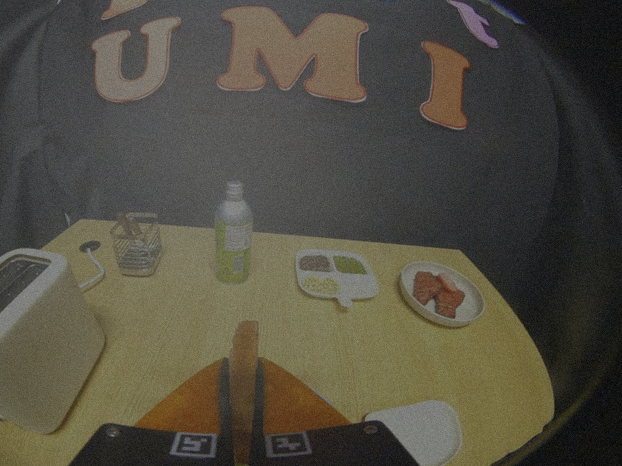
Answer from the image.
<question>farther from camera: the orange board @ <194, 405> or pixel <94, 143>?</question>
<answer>Between pixel <94, 143> and the orange board @ <194, 405>, the one that lies farther from the camera is pixel <94, 143>.</answer>
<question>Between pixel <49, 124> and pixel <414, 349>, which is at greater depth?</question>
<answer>Measured from the camera, the farther of pixel <49, 124> and pixel <414, 349> is pixel <49, 124>.</answer>
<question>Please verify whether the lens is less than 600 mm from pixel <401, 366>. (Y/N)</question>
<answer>Y</answer>
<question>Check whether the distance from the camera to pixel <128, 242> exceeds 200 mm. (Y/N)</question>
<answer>Y</answer>
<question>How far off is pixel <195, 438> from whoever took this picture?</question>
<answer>The photo places pixel <195, 438> at a depth of 53 mm.</answer>
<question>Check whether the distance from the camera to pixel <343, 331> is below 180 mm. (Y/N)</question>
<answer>N</answer>
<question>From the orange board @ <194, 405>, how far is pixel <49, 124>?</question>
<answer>The straight-line distance between the orange board @ <194, 405> and pixel <49, 124> is 1107 mm.</answer>
